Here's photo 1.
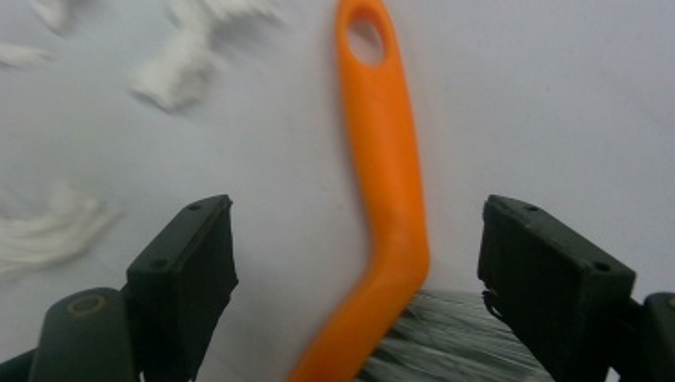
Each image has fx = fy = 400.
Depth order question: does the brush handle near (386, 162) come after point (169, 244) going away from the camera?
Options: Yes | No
Yes
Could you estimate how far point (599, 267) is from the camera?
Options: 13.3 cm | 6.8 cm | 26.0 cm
6.8 cm
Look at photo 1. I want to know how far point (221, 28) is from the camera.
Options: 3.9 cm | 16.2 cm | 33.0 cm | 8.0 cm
16.2 cm
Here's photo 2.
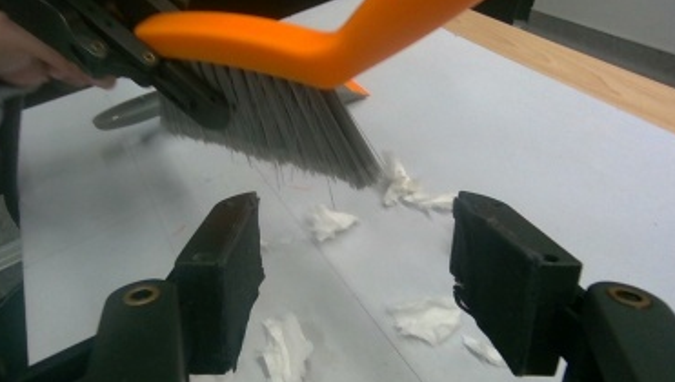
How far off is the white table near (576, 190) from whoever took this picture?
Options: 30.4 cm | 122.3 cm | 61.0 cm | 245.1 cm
30.4 cm
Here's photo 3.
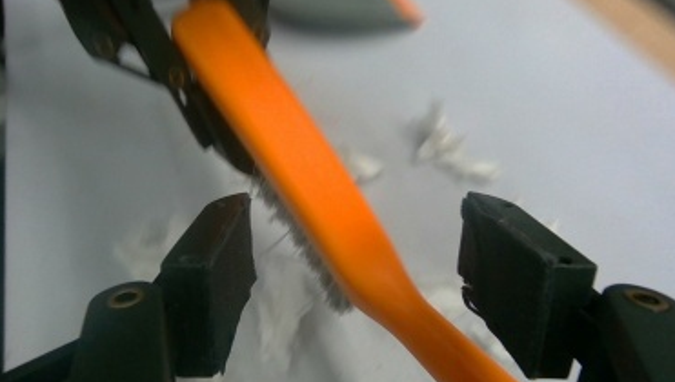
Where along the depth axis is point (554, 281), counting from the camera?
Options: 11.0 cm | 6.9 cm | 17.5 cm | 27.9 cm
6.9 cm
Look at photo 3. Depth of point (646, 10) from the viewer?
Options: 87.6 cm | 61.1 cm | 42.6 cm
42.6 cm
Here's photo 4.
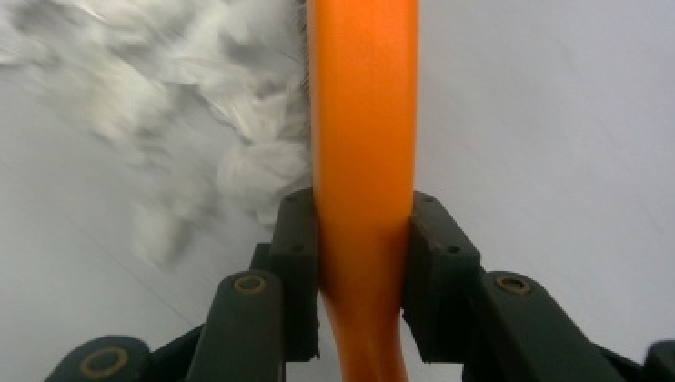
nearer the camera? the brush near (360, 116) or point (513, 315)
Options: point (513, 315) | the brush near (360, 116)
point (513, 315)
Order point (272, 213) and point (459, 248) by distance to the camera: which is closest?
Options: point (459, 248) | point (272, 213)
point (459, 248)
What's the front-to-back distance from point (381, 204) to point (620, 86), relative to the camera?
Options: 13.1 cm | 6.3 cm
6.3 cm
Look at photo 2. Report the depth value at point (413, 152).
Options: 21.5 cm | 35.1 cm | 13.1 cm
35.1 cm
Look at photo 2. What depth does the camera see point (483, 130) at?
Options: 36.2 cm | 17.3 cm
36.2 cm
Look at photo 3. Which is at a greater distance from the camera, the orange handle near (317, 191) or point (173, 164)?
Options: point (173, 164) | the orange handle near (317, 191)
point (173, 164)
